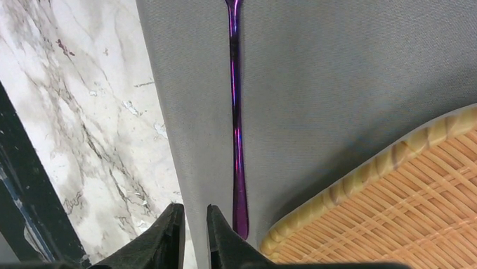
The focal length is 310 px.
For the fingers to line up with the thin purple metal fork, the hand should shift 2.8 cm right.
The axial distance from the jaws to the thin purple metal fork is 3.4 cm.
